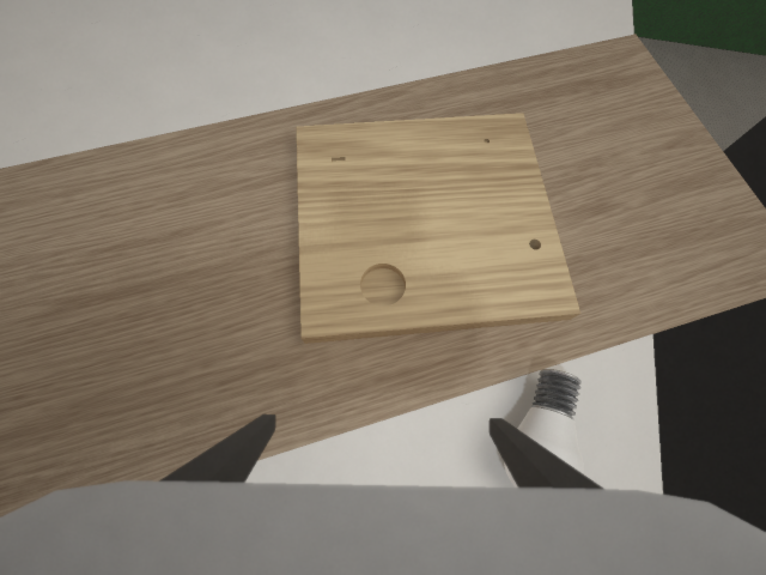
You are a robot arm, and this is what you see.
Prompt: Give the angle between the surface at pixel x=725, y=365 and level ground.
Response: 90°

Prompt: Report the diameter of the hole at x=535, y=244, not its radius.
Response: 0.3 in

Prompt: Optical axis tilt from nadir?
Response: 21°

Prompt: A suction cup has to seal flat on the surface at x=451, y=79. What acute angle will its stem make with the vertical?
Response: 2°

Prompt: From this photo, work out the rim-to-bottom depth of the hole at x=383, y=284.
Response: 0.4 in

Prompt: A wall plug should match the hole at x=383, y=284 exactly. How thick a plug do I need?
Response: 1.3 in

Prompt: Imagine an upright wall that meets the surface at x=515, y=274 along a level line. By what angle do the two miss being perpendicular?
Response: 0°

